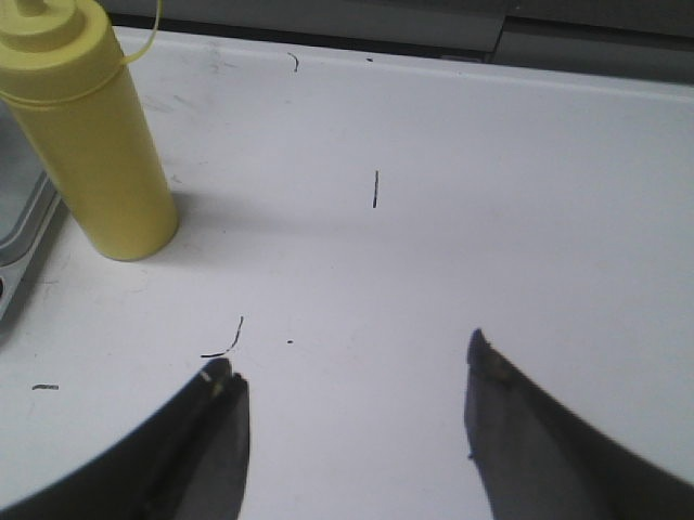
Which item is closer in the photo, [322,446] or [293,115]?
[322,446]

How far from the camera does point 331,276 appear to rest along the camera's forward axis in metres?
0.38

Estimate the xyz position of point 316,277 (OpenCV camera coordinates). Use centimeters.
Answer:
(-2.0, 2.2, 38.1)

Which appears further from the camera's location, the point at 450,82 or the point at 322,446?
the point at 450,82

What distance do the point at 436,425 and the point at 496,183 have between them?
0.21m

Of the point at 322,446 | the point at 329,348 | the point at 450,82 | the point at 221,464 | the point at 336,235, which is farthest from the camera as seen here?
the point at 450,82

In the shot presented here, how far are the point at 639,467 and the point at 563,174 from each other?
1.365 ft

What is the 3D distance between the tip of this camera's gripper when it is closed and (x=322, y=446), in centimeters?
22.1

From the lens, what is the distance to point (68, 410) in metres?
0.32

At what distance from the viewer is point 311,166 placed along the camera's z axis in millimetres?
437

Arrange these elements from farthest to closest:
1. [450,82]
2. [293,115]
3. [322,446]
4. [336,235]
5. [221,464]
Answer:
1. [450,82]
2. [293,115]
3. [336,235]
4. [322,446]
5. [221,464]

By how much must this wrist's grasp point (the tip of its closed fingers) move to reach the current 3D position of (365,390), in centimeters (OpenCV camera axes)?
(1.1, 5.9, 22.3)

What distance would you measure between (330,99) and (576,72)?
246mm

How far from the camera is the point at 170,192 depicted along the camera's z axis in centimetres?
37.3

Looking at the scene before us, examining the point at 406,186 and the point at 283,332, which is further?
the point at 406,186

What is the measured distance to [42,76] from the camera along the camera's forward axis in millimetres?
243

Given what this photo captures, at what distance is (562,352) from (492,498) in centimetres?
29.0

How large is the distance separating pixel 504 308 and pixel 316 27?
31.7 cm

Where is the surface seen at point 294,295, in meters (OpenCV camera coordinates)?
(-0.034, 0.033, 0.372)

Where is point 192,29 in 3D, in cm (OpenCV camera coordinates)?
(-14.6, -21.0, 52.0)

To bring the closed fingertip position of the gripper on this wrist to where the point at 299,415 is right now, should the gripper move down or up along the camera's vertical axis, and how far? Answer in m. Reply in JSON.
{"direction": "down", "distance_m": 0.071}

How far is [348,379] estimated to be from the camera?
34.3cm

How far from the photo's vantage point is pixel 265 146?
1.459 ft

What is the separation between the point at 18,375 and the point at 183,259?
0.397 feet

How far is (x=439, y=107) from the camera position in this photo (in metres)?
0.48

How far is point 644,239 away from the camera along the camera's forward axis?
417 millimetres

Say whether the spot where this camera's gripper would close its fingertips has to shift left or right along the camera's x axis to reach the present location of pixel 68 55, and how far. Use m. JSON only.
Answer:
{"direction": "left", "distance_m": 0.127}
